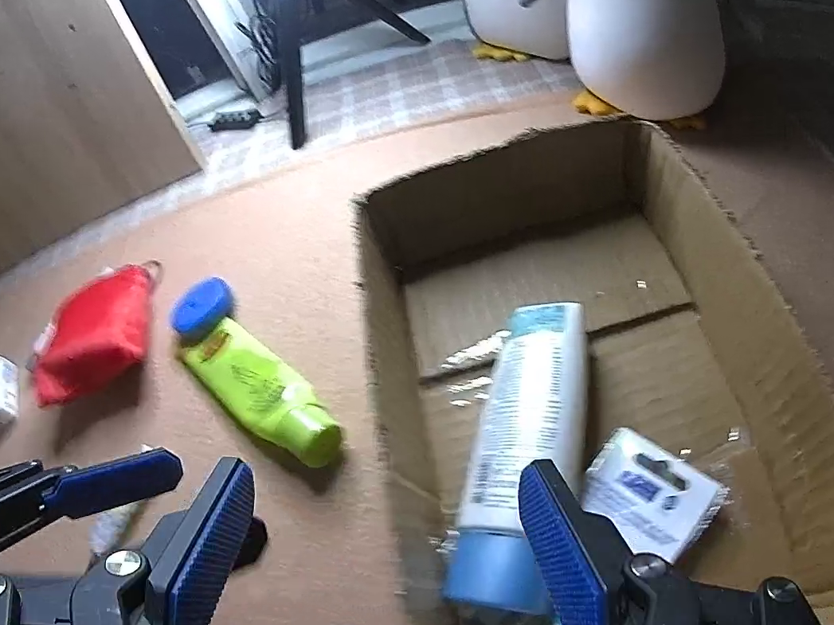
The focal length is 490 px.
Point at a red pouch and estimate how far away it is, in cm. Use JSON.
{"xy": [100, 330], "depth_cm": 31.3}
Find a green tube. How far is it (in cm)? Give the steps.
Location: (264, 392)
Endpoints: (240, 423), (290, 366)
Size in the image = sqrt((290 - 240)^2 + (423 - 366)^2) = 76 px
Real size ≈ 4.4 cm
Distance = focal length * real size / size in the image = 490 * 4.4 / 76 = 28.4 cm
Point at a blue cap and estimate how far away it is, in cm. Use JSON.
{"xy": [494, 568], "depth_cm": 16.7}
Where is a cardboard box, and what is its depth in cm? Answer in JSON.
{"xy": [596, 216], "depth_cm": 27.2}
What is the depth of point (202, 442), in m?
0.291
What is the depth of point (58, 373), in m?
0.310
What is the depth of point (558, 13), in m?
0.313
